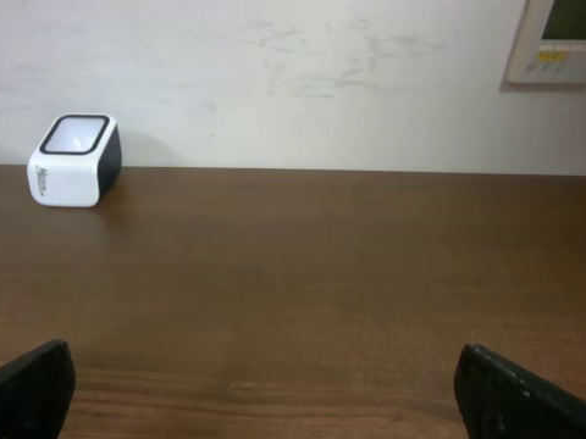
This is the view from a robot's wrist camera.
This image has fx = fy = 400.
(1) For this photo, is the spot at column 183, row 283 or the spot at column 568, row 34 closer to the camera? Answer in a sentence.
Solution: Looking at the spot at column 183, row 283 and the spot at column 568, row 34, the camera sits closer to the spot at column 183, row 283.
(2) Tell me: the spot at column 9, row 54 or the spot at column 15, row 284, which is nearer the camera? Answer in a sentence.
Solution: In the depth comparison of the spot at column 9, row 54 and the spot at column 15, row 284, the closer one is the spot at column 15, row 284.
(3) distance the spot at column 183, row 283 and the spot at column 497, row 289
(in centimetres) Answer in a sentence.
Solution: A straight line from the spot at column 183, row 283 to the spot at column 497, row 289 would be 30.4 cm long.
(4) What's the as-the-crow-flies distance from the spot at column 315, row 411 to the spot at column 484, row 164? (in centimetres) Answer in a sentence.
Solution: The spot at column 315, row 411 and the spot at column 484, row 164 are 52.4 cm apart.
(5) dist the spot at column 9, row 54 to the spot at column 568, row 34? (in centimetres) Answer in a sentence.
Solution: From the spot at column 9, row 54 to the spot at column 568, row 34 it is 76.1 cm.
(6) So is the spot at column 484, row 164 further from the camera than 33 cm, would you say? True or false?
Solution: True
